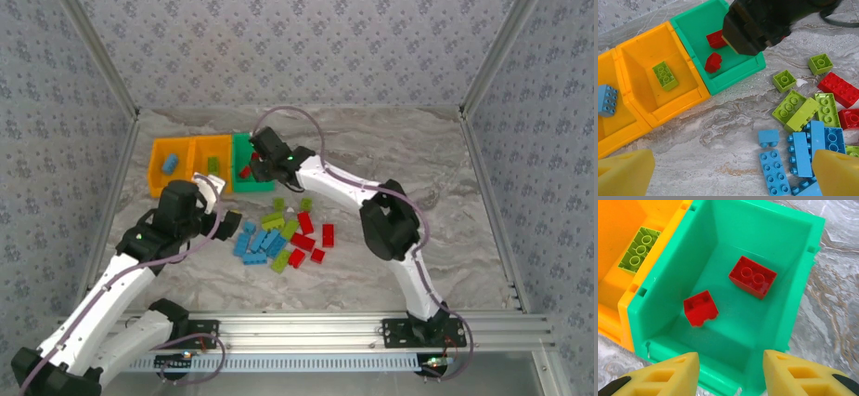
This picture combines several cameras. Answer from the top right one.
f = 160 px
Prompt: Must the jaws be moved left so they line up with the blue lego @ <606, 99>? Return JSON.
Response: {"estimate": true}

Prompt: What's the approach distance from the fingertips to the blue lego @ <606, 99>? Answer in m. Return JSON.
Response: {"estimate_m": 0.223}

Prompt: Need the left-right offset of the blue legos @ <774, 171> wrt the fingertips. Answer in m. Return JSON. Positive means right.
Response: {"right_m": 0.065}

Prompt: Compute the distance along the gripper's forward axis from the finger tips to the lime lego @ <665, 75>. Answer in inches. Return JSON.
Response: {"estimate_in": 10.1}

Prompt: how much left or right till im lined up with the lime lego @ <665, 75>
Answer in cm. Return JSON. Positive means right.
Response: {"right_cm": -14.3}

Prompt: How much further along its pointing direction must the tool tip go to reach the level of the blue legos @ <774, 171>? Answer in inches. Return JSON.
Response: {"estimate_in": 4.0}

